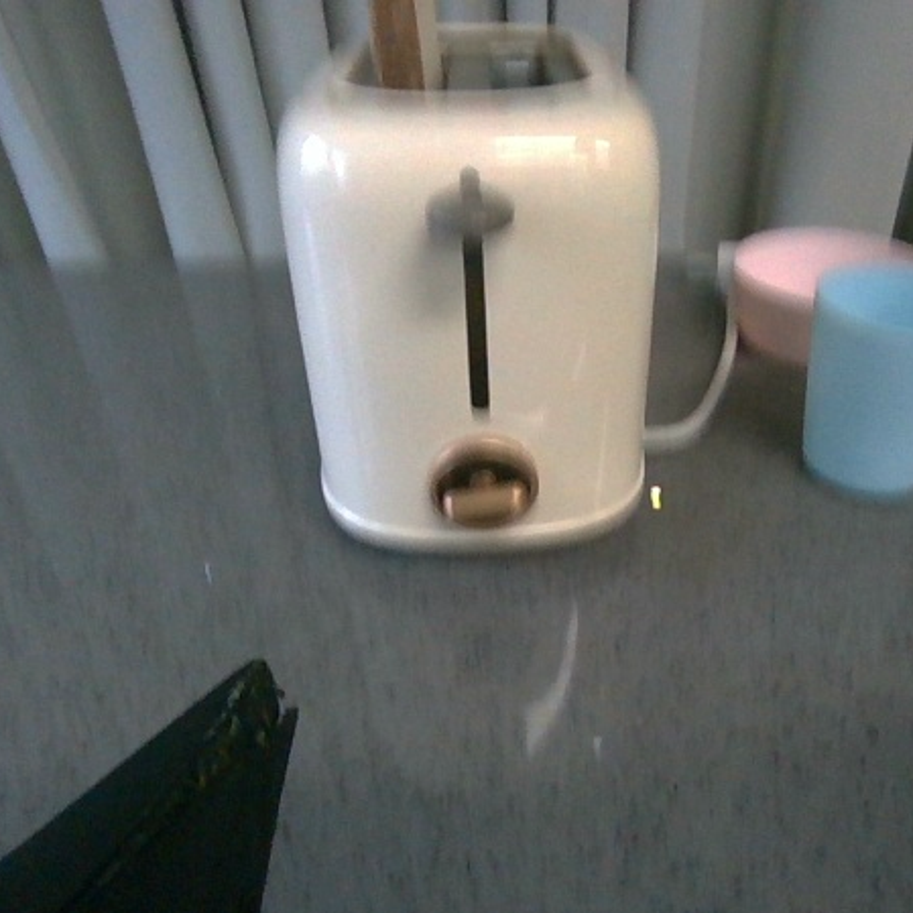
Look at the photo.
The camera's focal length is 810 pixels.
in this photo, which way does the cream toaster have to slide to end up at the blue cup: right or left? right
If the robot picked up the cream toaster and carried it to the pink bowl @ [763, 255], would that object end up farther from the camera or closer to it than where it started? farther
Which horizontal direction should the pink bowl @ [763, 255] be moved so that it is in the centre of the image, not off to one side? left
